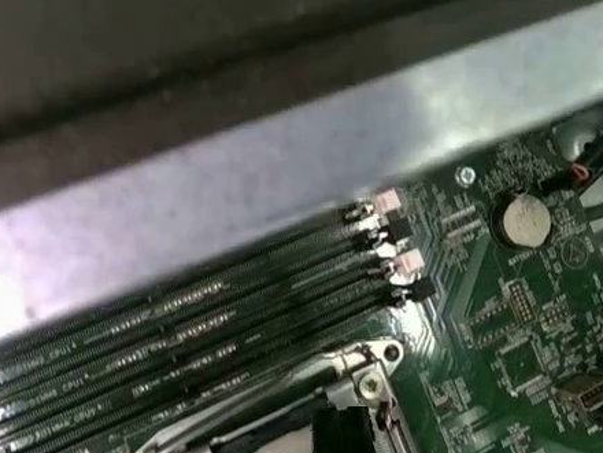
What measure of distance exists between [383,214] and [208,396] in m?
0.081

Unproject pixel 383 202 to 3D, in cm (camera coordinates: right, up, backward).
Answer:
(2.6, 0.8, -17.5)

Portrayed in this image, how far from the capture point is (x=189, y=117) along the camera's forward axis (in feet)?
0.102

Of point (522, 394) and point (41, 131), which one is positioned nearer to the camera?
point (41, 131)

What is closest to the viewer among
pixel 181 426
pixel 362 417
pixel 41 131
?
pixel 41 131

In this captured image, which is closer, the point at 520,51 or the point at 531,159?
the point at 520,51

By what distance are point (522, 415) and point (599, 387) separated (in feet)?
0.094

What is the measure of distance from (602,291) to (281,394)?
133 mm

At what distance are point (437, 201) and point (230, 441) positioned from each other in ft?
0.357

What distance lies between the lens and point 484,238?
7.96 inches

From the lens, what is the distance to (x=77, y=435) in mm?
166

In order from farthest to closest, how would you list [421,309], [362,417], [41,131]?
[421,309] > [362,417] > [41,131]

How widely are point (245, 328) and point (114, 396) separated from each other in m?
0.045

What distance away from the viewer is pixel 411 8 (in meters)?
0.035

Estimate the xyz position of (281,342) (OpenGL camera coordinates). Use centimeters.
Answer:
(-0.6, -3.8, -18.0)

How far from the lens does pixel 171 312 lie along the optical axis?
0.173 meters

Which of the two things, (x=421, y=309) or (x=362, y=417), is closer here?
(x=362, y=417)

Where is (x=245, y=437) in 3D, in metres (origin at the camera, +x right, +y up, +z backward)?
(-0.017, -0.066, -0.173)

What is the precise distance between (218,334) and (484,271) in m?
0.100

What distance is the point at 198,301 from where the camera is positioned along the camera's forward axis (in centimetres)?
17.5

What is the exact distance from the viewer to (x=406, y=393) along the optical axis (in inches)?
7.50

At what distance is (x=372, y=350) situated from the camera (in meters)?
0.188

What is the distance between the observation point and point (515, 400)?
0.656 ft
